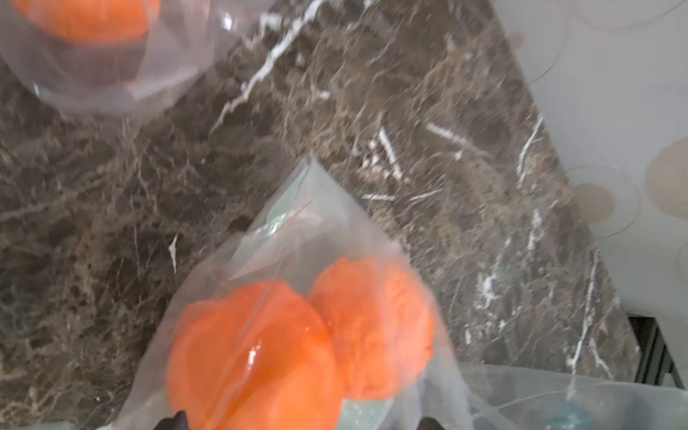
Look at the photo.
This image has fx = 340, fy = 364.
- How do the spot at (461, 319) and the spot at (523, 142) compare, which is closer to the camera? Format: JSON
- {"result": "spot at (461, 319)"}
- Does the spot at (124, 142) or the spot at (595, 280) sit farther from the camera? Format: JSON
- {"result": "spot at (595, 280)"}
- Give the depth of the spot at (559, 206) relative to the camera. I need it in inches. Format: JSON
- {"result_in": 16.4}
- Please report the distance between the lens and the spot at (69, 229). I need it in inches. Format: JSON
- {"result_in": 5.5}
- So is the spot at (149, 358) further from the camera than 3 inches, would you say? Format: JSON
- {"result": true}
